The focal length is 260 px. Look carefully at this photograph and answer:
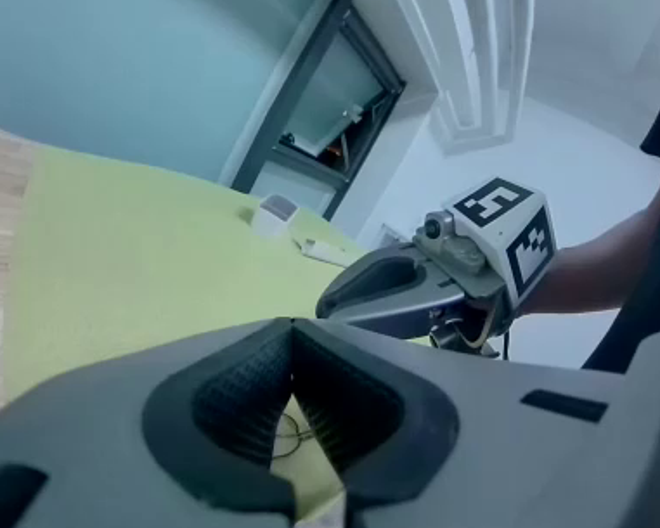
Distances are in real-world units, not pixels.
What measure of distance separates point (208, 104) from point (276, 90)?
33.3 centimetres

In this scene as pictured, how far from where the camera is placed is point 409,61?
1.25 metres

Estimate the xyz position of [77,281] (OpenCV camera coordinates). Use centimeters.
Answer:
(-28.2, 3.9, 22.5)

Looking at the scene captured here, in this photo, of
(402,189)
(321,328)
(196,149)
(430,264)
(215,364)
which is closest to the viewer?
(215,364)

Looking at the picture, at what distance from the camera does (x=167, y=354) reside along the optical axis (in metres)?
0.07

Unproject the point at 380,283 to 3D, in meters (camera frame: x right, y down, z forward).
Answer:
(0.045, 0.018, 0.243)

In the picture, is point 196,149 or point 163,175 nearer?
point 163,175

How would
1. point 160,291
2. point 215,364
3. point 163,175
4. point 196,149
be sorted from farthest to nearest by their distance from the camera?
1. point 196,149
2. point 163,175
3. point 160,291
4. point 215,364

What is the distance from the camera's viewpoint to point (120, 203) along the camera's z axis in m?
0.38

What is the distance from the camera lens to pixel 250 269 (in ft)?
1.61

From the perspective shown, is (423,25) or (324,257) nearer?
(324,257)

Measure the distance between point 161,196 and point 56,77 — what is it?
629 millimetres

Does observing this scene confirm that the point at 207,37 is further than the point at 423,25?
No

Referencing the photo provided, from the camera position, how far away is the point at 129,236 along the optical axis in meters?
0.34

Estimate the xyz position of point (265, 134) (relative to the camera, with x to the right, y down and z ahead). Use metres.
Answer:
(-0.284, -0.583, 1.057)

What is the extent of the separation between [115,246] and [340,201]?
5.489ft

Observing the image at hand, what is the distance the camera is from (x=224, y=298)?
382 mm

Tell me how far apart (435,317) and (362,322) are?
56 mm

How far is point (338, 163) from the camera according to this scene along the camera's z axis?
72.42 inches

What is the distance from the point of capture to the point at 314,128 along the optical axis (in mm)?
1618

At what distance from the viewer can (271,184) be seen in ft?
4.56

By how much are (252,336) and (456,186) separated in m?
2.59

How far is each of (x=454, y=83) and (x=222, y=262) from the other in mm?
1990
